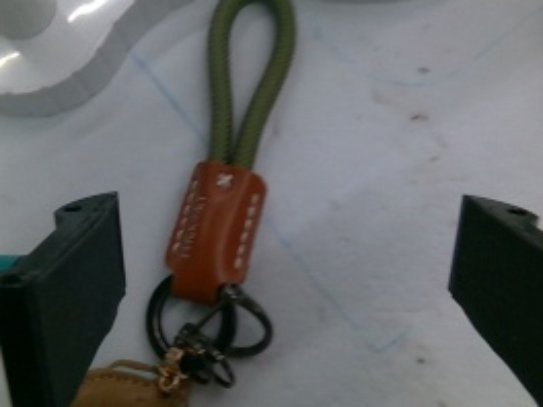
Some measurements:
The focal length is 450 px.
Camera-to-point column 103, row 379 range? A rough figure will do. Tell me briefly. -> Looks like 0.12 m.
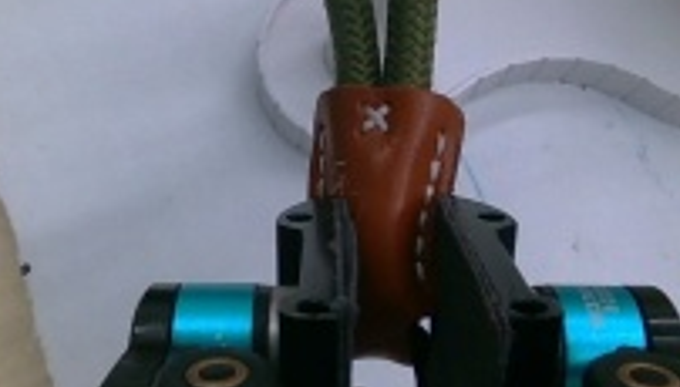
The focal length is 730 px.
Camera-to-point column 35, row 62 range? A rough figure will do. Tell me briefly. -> Looks like 0.22 m.
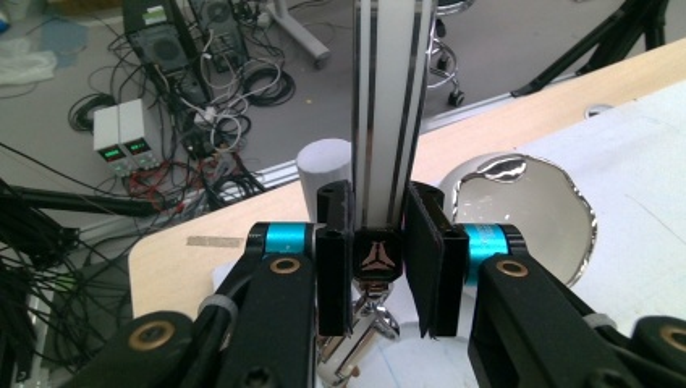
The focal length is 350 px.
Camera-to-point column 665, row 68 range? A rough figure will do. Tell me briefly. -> Looks like 0.55 m.
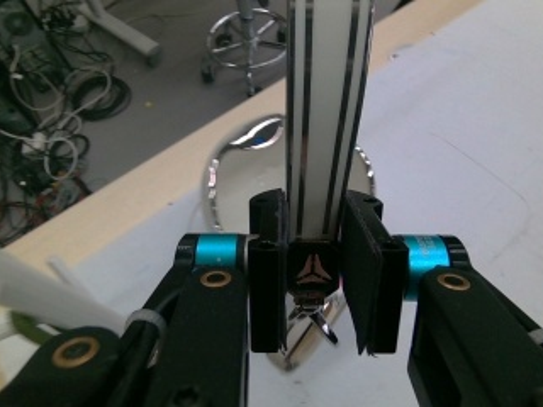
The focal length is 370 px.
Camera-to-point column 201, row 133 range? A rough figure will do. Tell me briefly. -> Looks like 0.45 m.
